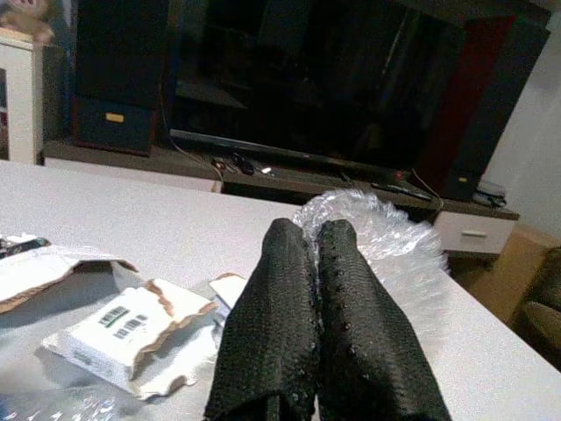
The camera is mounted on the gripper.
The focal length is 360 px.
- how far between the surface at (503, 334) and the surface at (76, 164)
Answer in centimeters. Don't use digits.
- one hundred thirteen centimetres
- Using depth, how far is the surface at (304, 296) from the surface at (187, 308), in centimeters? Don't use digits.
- twenty-eight centimetres
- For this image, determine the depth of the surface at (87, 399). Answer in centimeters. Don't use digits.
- twenty-five centimetres
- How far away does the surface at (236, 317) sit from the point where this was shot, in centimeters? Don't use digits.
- six centimetres
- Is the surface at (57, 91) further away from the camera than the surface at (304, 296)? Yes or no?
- yes
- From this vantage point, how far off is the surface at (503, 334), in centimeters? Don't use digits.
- forty-eight centimetres
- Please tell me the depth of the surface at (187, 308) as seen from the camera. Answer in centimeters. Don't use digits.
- thirty-two centimetres
